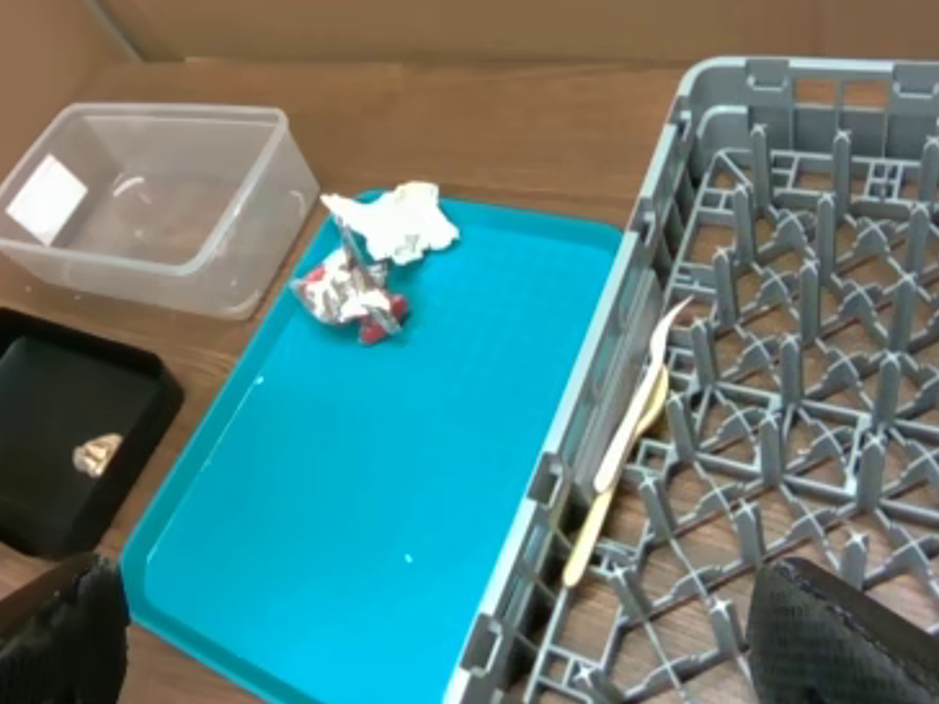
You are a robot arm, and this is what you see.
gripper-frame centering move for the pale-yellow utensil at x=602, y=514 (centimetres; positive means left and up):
-9.9, -26.4
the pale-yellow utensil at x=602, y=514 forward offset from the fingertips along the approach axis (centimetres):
33.9
